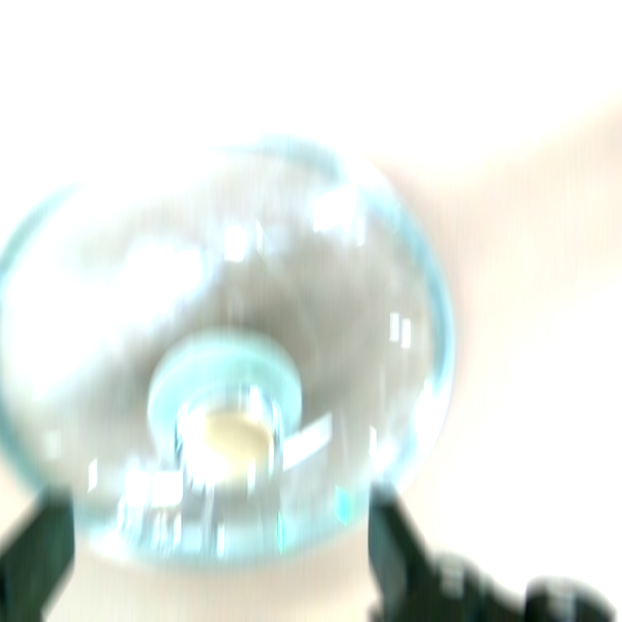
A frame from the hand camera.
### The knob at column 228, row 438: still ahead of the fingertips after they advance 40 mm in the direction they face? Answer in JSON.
{"estimate": true}

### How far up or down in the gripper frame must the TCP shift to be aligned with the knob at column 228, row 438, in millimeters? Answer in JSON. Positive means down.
{"down_mm": -5}

